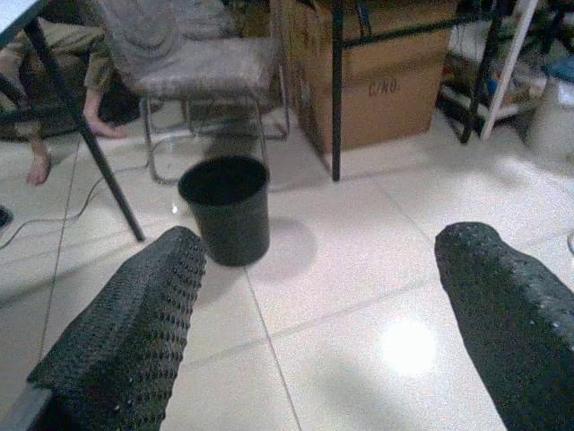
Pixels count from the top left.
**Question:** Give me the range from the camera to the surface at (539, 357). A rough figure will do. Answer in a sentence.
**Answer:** Relative to the camera, the surface at (539, 357) sits at a depth of 2 inches.

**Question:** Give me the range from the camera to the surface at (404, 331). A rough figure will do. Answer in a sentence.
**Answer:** Relative to the camera, the surface at (404, 331) sits at a depth of 35 inches.

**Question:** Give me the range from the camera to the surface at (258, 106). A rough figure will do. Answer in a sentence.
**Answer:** Relative to the camera, the surface at (258, 106) sits at a depth of 43 inches.

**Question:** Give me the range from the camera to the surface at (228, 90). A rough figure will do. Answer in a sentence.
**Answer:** Relative to the camera, the surface at (228, 90) sits at a depth of 41 inches.

